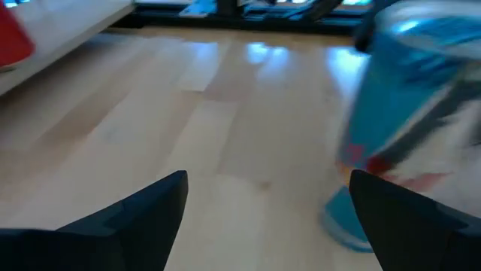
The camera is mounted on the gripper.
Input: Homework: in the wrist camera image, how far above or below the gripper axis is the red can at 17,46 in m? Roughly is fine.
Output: Up: 0.06 m
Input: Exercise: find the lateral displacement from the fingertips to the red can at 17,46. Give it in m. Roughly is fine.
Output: Left: 0.24 m
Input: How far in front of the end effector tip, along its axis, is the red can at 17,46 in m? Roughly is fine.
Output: Approx. 0.16 m
